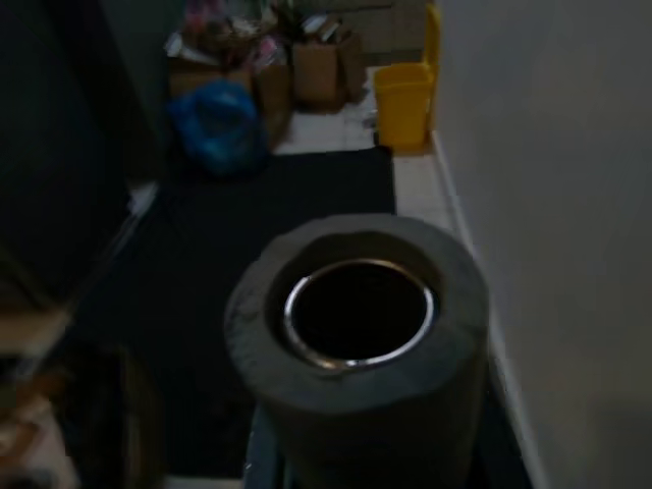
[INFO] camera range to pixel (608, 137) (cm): 44
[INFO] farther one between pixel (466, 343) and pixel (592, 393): pixel (592, 393)
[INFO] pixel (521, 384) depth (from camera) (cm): 72
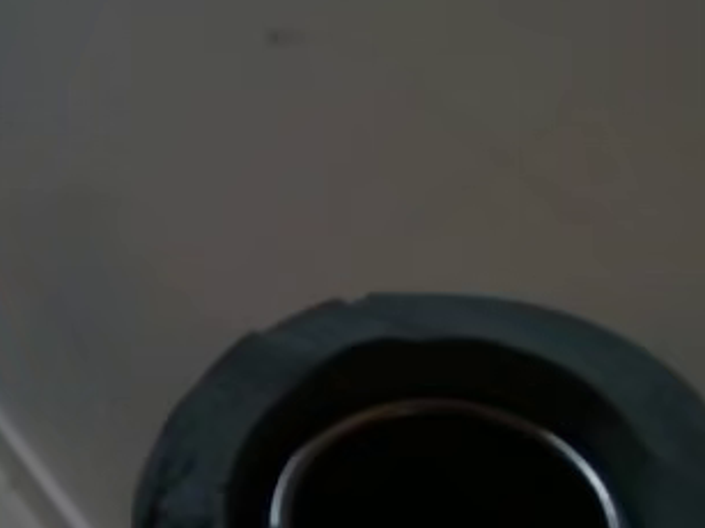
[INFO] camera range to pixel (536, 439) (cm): 7
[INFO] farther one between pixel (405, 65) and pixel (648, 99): pixel (405, 65)
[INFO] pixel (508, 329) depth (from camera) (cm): 7
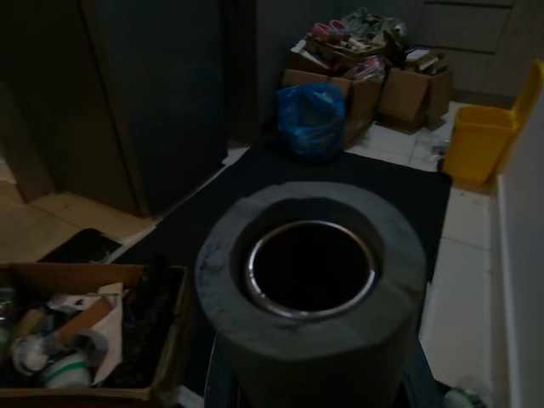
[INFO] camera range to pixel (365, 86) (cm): 157
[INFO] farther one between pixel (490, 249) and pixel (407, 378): pixel (490, 249)
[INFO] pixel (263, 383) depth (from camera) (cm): 7
